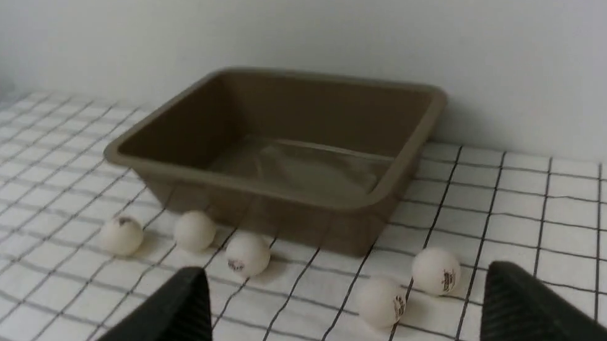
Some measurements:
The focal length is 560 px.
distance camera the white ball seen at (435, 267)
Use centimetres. 46.9
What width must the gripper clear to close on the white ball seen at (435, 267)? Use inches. 1.6
